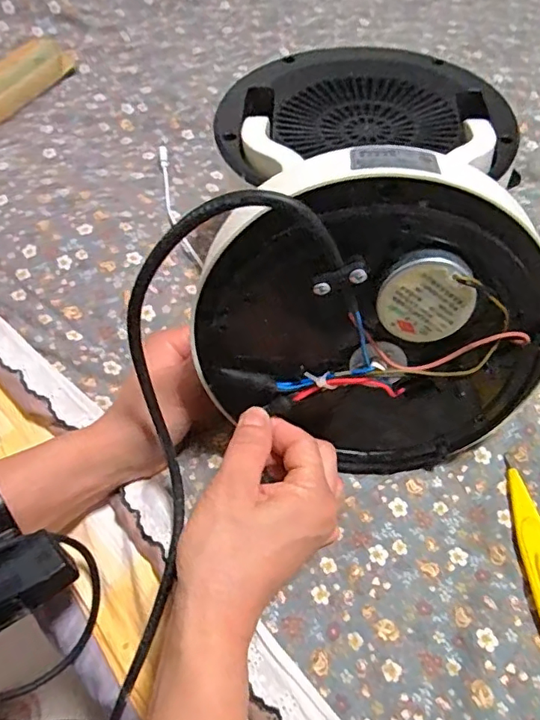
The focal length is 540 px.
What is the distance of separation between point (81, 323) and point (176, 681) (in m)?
0.292

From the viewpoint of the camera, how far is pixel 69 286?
468mm

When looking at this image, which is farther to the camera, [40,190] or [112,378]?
[40,190]

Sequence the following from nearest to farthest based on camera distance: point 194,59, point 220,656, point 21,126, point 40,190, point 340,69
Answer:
point 220,656, point 340,69, point 40,190, point 21,126, point 194,59

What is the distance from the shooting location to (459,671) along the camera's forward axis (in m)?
0.270

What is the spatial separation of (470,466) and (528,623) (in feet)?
0.361

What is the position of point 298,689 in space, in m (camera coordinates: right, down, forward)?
(0.017, 0.187, 0.287)

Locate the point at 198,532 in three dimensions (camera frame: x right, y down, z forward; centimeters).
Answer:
(-3.3, 8.7, 26.7)

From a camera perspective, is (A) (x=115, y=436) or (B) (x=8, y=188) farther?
(B) (x=8, y=188)

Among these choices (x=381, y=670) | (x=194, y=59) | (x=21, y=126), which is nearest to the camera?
(x=381, y=670)

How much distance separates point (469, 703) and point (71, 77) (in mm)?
707

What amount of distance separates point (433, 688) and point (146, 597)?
19.3 cm

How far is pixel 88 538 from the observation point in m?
0.395

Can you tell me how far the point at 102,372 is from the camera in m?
0.441

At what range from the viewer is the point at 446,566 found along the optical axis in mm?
314

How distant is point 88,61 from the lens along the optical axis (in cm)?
70.0

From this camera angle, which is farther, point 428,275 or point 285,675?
point 285,675

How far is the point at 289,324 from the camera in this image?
298mm

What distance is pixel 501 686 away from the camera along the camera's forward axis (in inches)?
10.16

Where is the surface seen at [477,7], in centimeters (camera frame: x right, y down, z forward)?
(31.7, -51.6, 83.5)

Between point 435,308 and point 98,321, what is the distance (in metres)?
0.284

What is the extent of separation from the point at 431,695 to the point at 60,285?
0.398 metres

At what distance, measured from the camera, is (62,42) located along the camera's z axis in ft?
2.337
